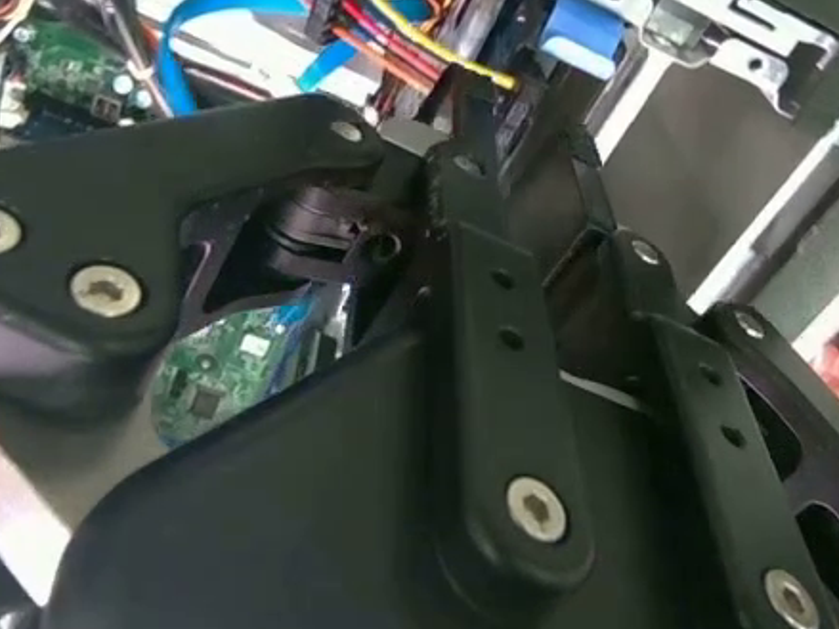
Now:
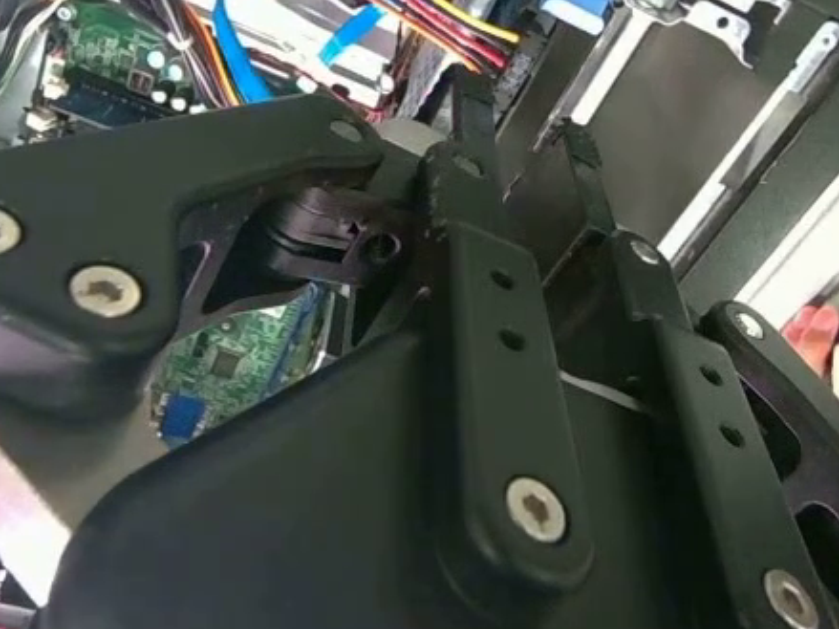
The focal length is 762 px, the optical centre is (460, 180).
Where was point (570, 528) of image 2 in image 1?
on the gripper
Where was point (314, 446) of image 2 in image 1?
on the gripper
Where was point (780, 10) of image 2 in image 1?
[826, 52]
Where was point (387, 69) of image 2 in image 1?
[371, 100]
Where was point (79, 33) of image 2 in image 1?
[40, 55]
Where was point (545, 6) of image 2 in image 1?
[546, 46]
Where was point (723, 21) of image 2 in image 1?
[756, 63]
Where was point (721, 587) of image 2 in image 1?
on the gripper
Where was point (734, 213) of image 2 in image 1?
[766, 285]
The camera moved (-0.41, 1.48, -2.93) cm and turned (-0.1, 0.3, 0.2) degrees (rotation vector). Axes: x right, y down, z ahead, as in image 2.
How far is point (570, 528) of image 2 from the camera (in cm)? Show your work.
Match in image 1: it moves with the camera, so can't triangulate
Depth ≈ 6.2 cm
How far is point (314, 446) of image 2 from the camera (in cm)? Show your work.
Match in image 1: it moves with the camera, so can't triangulate
Depth ≈ 6.7 cm
